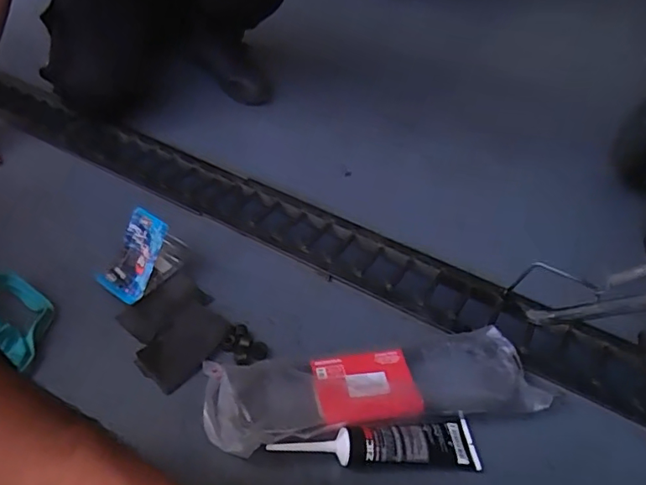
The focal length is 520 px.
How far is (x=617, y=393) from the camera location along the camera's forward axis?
0.683 m

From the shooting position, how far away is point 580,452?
611mm

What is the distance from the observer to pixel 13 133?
990mm

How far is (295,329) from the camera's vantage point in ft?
2.360

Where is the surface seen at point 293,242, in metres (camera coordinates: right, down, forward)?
(-0.048, 0.001, 0.853)

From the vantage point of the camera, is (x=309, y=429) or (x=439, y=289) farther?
(x=439, y=289)

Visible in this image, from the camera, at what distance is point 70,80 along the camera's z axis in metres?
1.003

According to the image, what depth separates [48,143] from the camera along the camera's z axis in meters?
0.980

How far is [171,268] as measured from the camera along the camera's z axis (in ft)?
2.538

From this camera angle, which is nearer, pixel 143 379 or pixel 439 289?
pixel 143 379

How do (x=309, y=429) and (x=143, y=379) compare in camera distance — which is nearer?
(x=309, y=429)

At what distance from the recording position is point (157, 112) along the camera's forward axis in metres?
1.057

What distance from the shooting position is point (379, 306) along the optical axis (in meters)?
0.768

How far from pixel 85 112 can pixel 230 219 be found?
1.305ft

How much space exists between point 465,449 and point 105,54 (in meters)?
0.922

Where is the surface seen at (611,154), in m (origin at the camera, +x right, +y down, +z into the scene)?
(0.522, -0.159, 0.949)

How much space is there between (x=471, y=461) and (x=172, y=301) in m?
0.431

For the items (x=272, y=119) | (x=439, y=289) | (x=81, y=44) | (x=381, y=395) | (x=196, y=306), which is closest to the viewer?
(x=381, y=395)

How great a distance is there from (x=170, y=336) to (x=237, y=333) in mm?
85

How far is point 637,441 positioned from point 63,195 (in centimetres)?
90.2

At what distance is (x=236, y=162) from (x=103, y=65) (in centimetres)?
31.4

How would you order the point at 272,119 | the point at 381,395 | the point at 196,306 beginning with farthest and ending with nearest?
1. the point at 272,119
2. the point at 196,306
3. the point at 381,395

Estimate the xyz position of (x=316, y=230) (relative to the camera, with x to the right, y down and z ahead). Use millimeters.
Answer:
(-11, -21, 917)
